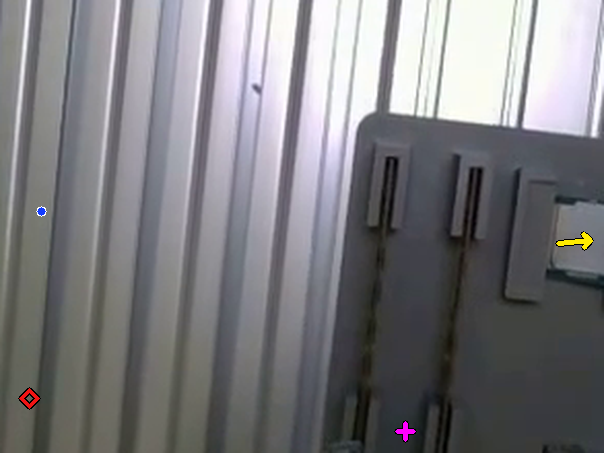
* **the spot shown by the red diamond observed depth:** 39 cm
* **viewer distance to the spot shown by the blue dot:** 38 cm
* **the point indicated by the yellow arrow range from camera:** 34 cm
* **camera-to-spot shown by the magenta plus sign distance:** 37 cm
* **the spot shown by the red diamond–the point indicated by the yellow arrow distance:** 26 cm
